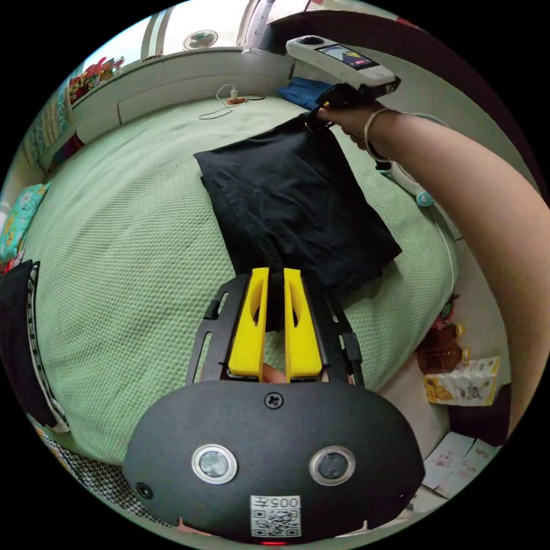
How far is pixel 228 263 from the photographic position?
20.9 centimetres

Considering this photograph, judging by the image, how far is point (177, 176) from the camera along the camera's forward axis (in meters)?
0.269

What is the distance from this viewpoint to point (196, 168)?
28.1 centimetres

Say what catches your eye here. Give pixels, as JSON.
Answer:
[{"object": "dark garment", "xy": [23, 344]}, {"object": "charger cable", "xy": [226, 103]}, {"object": "black t-shirt", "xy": [292, 200]}, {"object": "green bedspread", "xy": [126, 240]}]
